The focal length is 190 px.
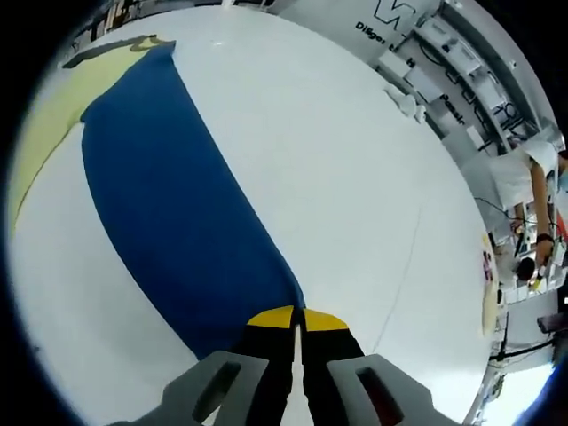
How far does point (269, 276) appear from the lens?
0.123m

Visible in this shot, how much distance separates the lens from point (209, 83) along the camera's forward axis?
0.162 m

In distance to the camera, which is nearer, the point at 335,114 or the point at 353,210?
the point at 353,210

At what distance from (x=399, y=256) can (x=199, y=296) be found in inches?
7.96

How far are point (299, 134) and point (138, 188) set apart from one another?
0.530 feet

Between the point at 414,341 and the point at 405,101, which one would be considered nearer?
the point at 414,341

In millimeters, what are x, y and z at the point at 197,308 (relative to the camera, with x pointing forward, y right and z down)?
(97, -61, 54)

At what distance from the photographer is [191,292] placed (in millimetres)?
99

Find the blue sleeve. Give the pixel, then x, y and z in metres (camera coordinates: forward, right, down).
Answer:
(169, 186), at (0.111, -0.090, -0.025)

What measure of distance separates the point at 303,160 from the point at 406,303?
0.638 feet

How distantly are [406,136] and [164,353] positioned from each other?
1.673 ft

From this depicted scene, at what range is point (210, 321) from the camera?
3.85 inches

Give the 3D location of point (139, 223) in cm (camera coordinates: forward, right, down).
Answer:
(9.5, -10.4, 0.1)

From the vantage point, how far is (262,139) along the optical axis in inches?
6.43

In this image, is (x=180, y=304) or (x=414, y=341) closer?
(x=180, y=304)

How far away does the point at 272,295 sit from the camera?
0.389ft

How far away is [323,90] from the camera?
24.9 cm

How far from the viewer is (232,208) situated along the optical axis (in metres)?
0.128
